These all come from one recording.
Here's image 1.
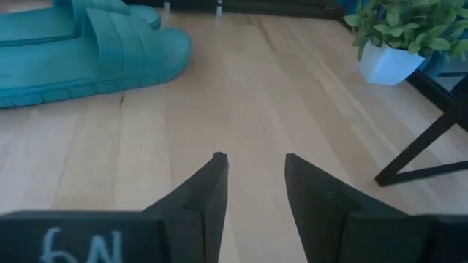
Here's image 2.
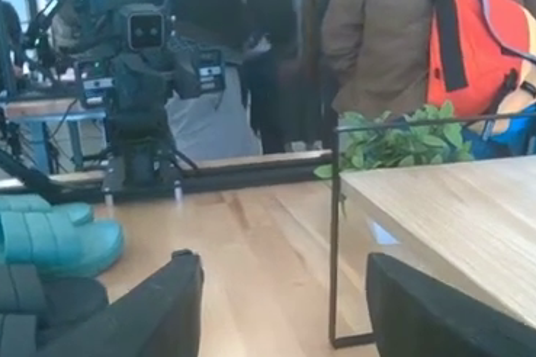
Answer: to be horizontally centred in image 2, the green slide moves right.
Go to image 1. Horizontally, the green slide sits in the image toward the left.
